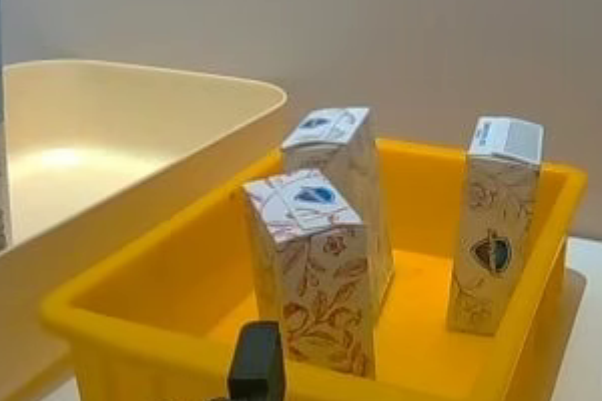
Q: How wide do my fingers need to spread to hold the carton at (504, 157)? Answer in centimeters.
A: approximately 3.3cm
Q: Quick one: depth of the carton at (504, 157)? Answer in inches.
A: approximately 14.6in
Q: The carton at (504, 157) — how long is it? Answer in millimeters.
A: approximately 111mm
